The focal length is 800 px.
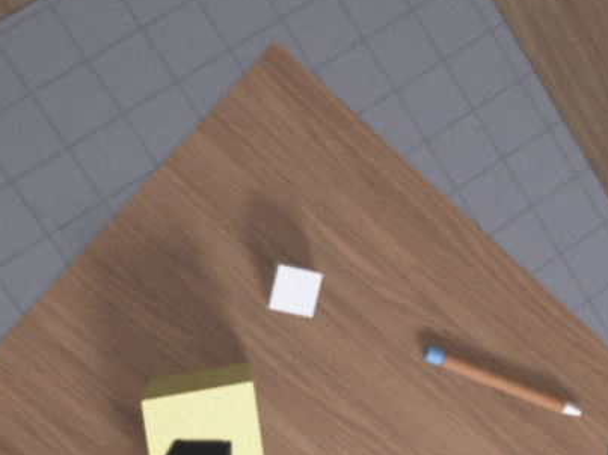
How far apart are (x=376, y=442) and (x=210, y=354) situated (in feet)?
0.338

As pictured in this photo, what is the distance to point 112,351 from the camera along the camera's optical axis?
424 mm

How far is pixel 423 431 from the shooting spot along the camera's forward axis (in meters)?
0.443

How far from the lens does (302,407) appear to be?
17.16 inches

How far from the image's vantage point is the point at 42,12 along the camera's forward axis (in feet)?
1.358

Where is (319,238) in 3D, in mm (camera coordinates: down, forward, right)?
(6, 432, 8)

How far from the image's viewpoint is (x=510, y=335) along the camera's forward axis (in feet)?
1.463

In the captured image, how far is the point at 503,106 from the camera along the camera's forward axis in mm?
440

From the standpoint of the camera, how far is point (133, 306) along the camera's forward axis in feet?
1.393

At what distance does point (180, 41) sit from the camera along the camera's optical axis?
42.1 centimetres

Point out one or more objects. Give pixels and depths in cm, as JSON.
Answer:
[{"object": "block", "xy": [293, 290], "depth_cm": 41.0}, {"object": "pen", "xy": [498, 380], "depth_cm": 43.7}]

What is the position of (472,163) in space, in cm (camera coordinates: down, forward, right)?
(-3.6, 44.0, 9.4)
